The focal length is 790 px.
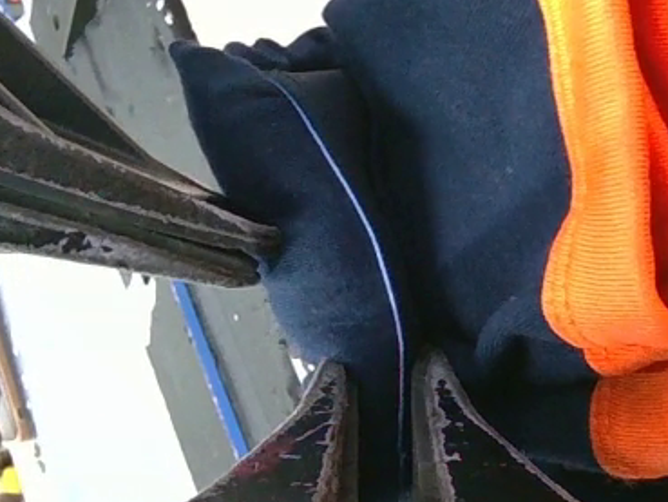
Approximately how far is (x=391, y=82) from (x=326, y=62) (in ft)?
0.062

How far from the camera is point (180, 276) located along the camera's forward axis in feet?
0.420

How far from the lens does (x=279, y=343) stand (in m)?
0.227

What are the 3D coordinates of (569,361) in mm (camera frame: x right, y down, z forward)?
(31, 14, 100)

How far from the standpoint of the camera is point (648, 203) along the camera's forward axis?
0.079m

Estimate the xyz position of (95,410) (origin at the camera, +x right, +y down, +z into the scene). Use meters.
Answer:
(-0.120, 0.081, 0.413)

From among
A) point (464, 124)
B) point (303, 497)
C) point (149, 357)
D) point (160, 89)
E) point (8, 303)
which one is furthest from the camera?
point (8, 303)

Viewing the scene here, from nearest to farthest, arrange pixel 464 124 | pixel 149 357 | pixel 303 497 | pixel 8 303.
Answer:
pixel 303 497 < pixel 464 124 < pixel 149 357 < pixel 8 303

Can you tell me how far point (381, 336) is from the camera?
0.425 ft

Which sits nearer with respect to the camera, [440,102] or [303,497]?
[303,497]

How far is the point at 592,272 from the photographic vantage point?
0.081 metres

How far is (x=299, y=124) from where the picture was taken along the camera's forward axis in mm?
132

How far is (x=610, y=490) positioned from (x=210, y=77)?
0.091m

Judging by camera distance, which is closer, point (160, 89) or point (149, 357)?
point (160, 89)

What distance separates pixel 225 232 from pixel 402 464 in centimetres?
4.7

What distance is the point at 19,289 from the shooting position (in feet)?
1.670

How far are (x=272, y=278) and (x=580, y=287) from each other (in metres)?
0.066

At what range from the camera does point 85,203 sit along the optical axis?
0.387 feet

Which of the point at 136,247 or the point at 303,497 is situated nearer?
the point at 303,497

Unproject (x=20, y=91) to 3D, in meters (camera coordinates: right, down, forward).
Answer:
(-0.058, -0.030, 0.152)

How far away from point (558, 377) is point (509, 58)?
1.72 inches

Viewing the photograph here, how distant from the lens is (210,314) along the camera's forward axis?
26.7 centimetres

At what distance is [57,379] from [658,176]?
445 mm
